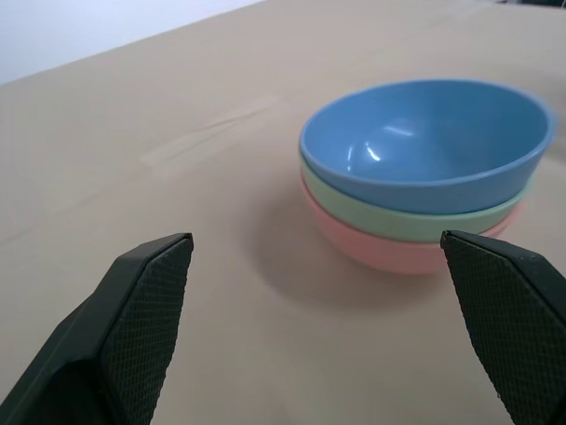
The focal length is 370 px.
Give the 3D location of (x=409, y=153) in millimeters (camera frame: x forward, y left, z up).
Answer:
(271, -93, 44)

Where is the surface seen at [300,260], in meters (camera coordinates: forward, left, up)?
(0.243, -0.011, -0.032)

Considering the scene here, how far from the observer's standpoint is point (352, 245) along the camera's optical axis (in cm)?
21.1

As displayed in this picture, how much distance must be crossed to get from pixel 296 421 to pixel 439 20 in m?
0.63

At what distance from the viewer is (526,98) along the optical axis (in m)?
0.21

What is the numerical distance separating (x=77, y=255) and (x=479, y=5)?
2.358 ft

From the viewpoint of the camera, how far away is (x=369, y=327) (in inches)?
7.87

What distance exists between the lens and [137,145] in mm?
386

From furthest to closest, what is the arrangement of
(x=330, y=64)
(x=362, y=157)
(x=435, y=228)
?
(x=330, y=64) > (x=362, y=157) > (x=435, y=228)

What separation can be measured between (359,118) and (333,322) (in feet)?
0.48

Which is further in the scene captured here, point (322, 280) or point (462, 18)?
point (462, 18)

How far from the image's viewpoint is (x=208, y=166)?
0.34m

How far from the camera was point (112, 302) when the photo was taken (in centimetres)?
6.4

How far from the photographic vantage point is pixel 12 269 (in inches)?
10.68

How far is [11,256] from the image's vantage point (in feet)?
0.92

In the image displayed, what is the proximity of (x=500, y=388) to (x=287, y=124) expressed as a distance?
33.6 cm

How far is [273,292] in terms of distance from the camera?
0.745 feet

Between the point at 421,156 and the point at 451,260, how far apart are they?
18.8cm

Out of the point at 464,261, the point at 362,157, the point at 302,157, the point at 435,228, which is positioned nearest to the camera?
the point at 464,261

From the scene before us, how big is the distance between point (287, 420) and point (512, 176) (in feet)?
0.51

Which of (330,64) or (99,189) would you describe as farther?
(330,64)

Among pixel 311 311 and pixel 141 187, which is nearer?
pixel 311 311

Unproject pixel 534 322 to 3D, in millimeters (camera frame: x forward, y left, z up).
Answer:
(66, -46, -20)
